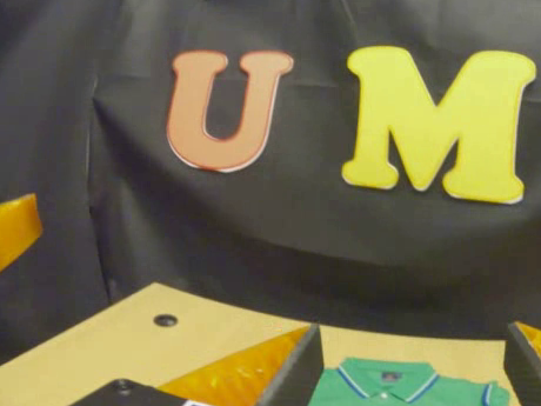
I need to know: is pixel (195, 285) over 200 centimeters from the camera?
No.
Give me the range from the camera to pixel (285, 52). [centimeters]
Around 75.0 centimeters.
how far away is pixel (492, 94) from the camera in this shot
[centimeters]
Around 55.7 centimeters.
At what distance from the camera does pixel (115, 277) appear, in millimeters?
Around 1069 millimeters.
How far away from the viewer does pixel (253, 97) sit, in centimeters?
Around 78.7 centimeters.
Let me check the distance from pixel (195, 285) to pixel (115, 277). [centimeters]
Around 30.5 centimeters.
